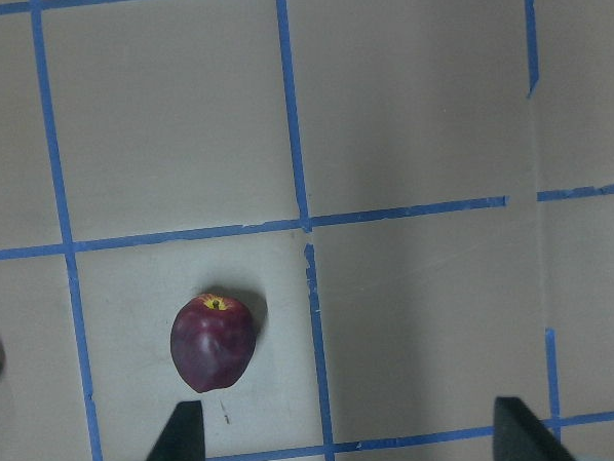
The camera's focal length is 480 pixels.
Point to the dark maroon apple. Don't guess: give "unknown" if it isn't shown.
212,342
